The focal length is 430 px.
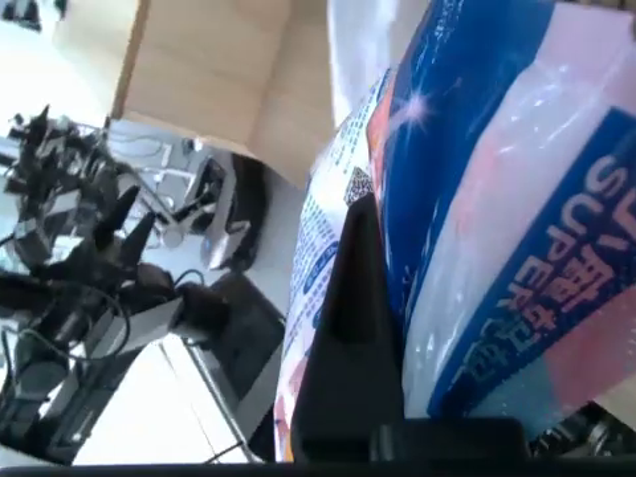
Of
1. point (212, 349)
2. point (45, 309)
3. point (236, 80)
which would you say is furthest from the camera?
point (236, 80)

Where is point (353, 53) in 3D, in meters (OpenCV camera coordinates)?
(0.037, -0.191, 0.446)

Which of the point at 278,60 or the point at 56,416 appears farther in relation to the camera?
the point at 278,60

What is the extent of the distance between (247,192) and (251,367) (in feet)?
5.17

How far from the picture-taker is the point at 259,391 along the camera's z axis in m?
0.60

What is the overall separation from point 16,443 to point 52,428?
4.0 cm

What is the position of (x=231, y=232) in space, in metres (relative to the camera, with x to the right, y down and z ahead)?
(-0.413, -0.029, 2.130)

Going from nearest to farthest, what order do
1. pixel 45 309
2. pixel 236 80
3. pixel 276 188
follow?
1. pixel 45 309
2. pixel 236 80
3. pixel 276 188

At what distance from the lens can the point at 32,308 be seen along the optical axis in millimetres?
504

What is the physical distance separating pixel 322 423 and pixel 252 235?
214.9 centimetres

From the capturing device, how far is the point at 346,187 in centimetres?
12.6

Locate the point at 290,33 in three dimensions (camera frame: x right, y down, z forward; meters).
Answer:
(-0.050, -0.388, 0.825)

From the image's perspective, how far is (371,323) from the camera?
0.08m

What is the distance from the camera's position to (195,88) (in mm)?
819

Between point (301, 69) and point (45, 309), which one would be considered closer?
point (45, 309)

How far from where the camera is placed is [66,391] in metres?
0.57

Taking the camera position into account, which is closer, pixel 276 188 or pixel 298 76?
pixel 298 76

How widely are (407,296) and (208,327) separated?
2.017ft

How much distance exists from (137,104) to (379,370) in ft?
2.72

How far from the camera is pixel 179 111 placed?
0.83 m

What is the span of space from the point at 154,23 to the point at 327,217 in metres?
0.76

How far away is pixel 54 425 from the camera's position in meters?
0.58

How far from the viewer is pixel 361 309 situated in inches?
3.19
